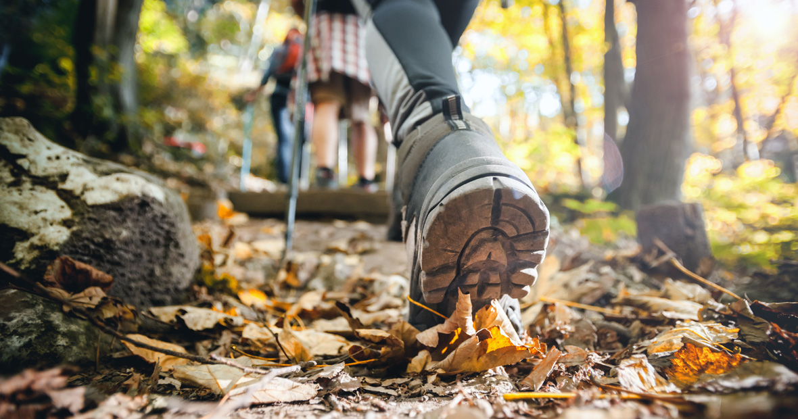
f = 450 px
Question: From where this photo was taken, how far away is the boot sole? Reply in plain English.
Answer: Depth: 31.8 centimetres.

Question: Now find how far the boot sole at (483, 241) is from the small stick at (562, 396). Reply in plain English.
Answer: Best guess: 11.0 centimetres.

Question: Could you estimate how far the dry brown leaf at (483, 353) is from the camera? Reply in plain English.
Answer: 31.1 centimetres or so.

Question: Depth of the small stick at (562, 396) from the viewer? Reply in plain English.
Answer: Close to 25.1 centimetres.

